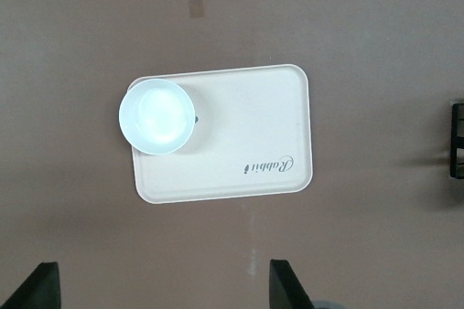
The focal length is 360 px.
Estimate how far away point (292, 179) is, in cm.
61.5
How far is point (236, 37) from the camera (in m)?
0.591
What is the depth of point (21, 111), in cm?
61.0
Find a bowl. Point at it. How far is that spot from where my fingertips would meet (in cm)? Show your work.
Where the fingertips would meet: at (166, 267), depth ~ 16.4 cm
Bowl: at (156, 111), depth ~ 58.8 cm
Ahead = object depth - fingertip depth = 58.8 - 16.4 = 42.4 cm
Right of the fingertips ~ -4.4 cm
Down from the fingertips ~ -9.8 cm
Total distance = sqrt(ahead**2 + right**2 + down**2) = sqrt(42.4**2 + (-4.4)**2 + (-9.8)**2) = 43.7 cm
